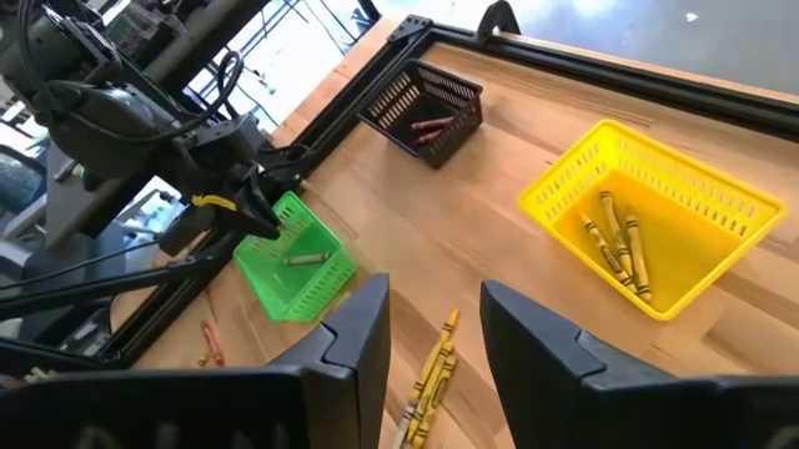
(1) Find: distance between gripper tips and the yellow bin at (681,201).
A: 0.319 m
B: 0.046 m
C: 0.087 m
D: 0.167 m
Solution: A: 0.319 m
